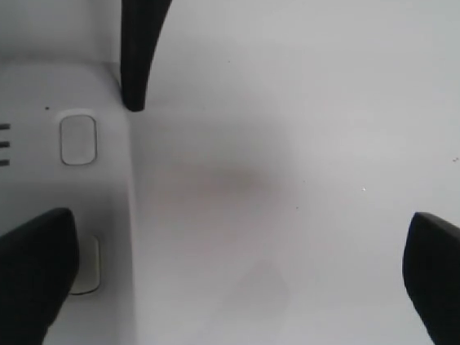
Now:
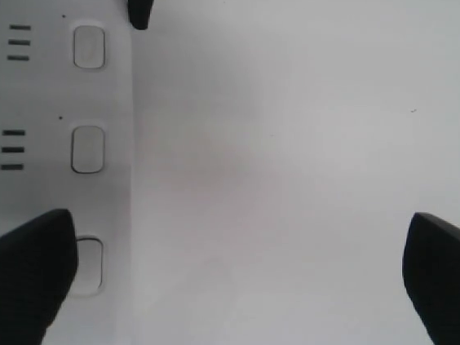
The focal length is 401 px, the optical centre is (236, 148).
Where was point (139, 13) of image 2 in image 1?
[133, 96]
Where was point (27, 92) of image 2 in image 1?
[8, 202]
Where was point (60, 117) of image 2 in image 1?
hidden
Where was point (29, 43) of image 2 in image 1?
[9, 144]
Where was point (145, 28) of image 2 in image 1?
[142, 109]
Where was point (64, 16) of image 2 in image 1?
[47, 108]
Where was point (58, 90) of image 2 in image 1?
[43, 195]
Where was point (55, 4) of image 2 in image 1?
[37, 95]
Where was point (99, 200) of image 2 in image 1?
[96, 326]
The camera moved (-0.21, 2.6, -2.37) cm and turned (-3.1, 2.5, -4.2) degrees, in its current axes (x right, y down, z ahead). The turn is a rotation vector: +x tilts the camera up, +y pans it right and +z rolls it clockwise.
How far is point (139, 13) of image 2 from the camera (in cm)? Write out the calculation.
In image 1: (133, 96)
Lens distortion: small
Corrected for the turn = (133, 96) rotated by (3.1, -2.5, 4.2) degrees = (118, 65)
Shift in y = 65 - 13 = 52 px
Pixels from centre = 65 - 148 = -83 px
Depth = (focal length * move down - pixels from centre * move ahead) / shift = (401 * 2.6 - (-83) * (-2.37)) / 52 = (1042.6 - 196.71) / 52 = 845.89 / 52 = 16.3 cm
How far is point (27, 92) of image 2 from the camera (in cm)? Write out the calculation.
In image 1: (8, 202)
Lens distortion: small
Corrected for the turn = (8, 202) rotated by (3.1, -2.5, 4.2) degrees = (-17, 163)
Shift in y = 163 - 92 = 71 px
Pixels from centre = 163 - 148 = 15 px
Depth = (focal length * move down - pixels from centre * move ahead) / shift = (401 * 2.6 - 15 * (-2.37)) / 71 = (1042.6 - (-35.55)) / 71 = 1078.15 / 71 = 15.2 cm
